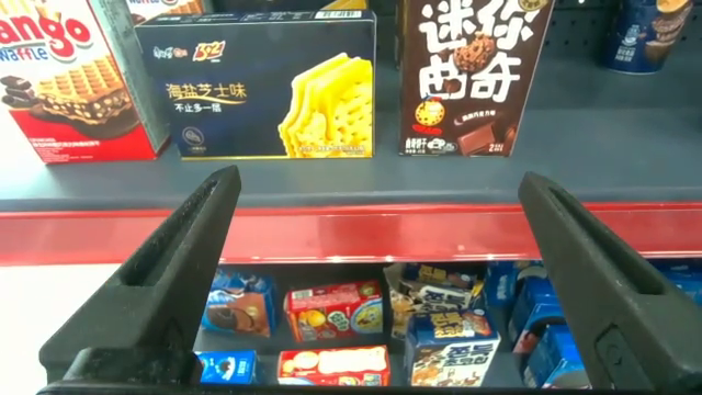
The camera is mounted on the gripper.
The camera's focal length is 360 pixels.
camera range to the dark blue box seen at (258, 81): 25.4 centimetres
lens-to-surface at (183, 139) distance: 28.7 centimetres
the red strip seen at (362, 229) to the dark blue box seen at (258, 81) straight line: 12.7 centimetres
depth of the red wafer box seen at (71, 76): 25.5 centimetres
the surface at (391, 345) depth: 55.6 centimetres
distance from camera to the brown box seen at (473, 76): 25.1 centimetres
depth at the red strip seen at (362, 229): 25.5 centimetres
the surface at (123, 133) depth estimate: 28.5 centimetres
